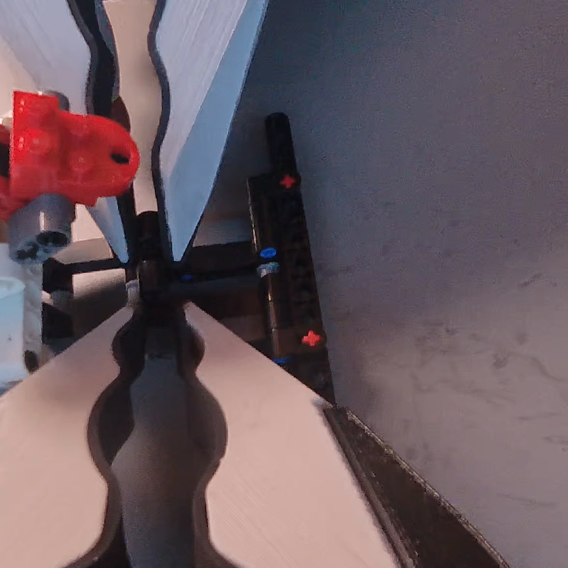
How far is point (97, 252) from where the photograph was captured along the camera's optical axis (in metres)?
0.157

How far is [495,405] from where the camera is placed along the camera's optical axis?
0.477 feet

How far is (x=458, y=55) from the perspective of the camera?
7.58 inches

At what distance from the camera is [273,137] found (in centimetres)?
17.4

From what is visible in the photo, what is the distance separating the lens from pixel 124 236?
13.6cm

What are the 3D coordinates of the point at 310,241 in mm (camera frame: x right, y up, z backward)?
(5, 11, -171)

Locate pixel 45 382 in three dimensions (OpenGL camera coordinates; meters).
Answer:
(-0.047, -0.019, -0.094)

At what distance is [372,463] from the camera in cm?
8.7

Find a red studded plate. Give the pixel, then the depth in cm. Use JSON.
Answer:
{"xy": [72, 158], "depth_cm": 9.5}

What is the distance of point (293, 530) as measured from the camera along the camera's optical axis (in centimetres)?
7.2

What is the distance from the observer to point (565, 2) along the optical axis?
0.643 ft
